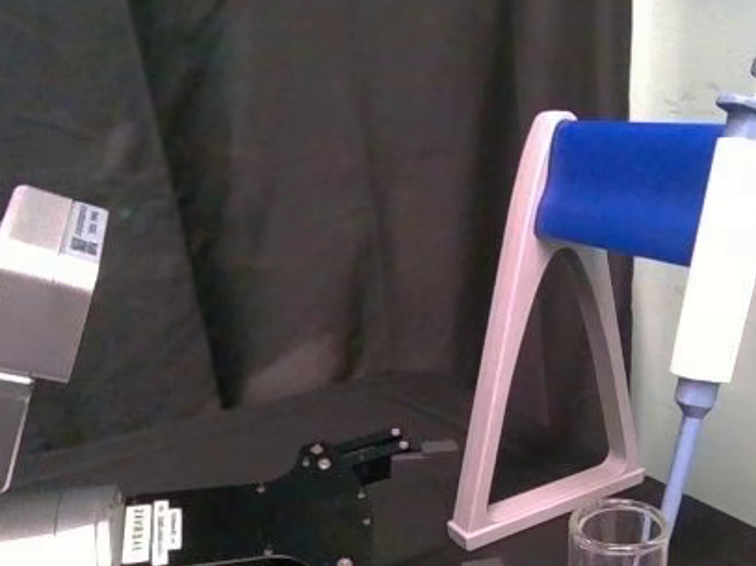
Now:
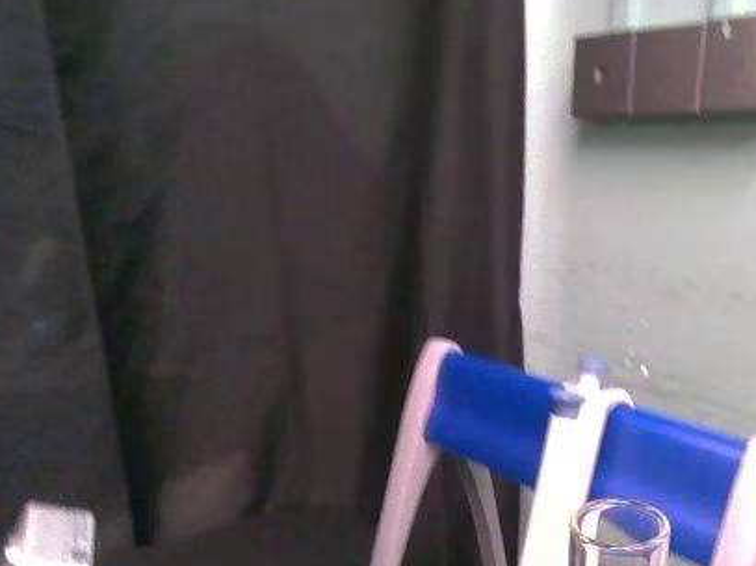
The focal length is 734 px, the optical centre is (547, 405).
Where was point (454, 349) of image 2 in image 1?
[567, 118]
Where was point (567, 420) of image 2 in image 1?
[740, 141]
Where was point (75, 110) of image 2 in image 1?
out of view
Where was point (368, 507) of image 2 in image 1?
[465, 375]
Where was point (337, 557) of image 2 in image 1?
[433, 417]
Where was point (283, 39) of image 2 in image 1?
out of view
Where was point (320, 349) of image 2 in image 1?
[407, 191]
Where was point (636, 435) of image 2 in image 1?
out of view
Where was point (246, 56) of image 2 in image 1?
out of view
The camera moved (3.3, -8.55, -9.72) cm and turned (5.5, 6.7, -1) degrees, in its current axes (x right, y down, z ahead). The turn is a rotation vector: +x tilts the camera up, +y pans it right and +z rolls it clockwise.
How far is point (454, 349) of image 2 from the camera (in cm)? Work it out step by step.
Same point in image 1: (567, 118)
Lens distortion: small
Without the rotation = (567, 118) rotated by (-5.5, -6.7, 1) degrees = (486, 195)
Shift in y = 195 - 349 = -154 px
Pixels from centre = 195 - 405 = -210 px
Depth = (focal length * move down - pixels from centre * move ahead) / shift = (734 * (-8.55) - (-210) * (-9.72)) / (-154) = (-6275.7 - 2041.2) / (-154) = -8316.9 / (-154) = 54.0 cm
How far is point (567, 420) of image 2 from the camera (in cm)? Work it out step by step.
Same point in image 1: (740, 141)
Lens distortion: small
Without the rotation = (740, 141) rotated by (-5.5, -6.7, 1) degrees = (650, 226)
Shift in y = 226 - 420 = -194 px
Pixels from centre = 226 - 405 = -179 px
Depth = (focal length * move down - pixels from centre * move ahead) / shift = (734 * (-8.55) - (-179) * (-9.72)) / (-194) = (-6275.7 - 1739.88) / (-194) = -8015.58 / (-194) = 41.3 cm
